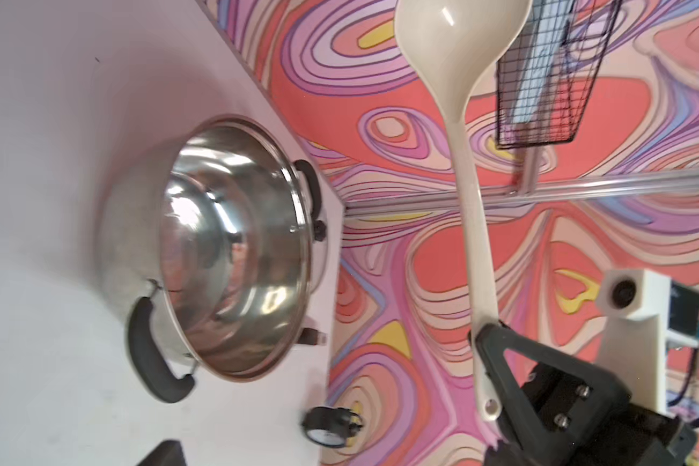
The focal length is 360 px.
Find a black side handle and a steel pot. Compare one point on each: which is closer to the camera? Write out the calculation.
Black side handle: pixel (161, 382), depth ≈ 26.7 cm
Steel pot: pixel (208, 223), depth ≈ 47.9 cm
Comparison: 26.7 < 47.9
Answer: black side handle
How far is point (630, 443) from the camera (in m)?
0.199
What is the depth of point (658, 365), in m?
0.220
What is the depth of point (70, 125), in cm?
32.6
